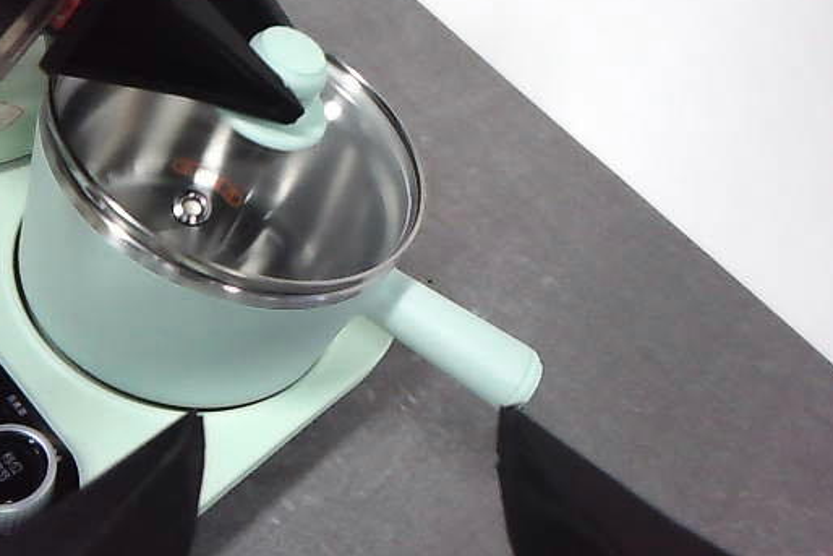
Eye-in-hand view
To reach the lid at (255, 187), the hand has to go left.
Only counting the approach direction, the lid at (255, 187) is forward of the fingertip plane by 22.1 cm.
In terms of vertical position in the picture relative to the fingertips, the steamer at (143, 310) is further up.
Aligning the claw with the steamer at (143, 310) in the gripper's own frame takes 7.5 cm to the left and 4.1 cm down.
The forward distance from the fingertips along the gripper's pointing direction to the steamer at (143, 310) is 13.6 cm.
